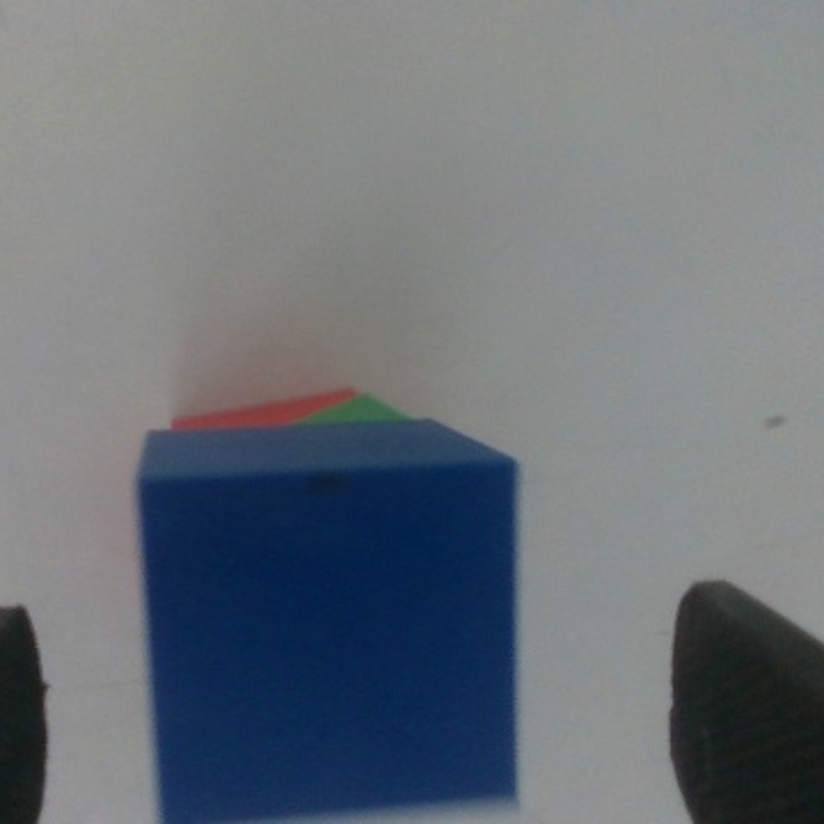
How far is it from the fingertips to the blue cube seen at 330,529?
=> 3.5cm.
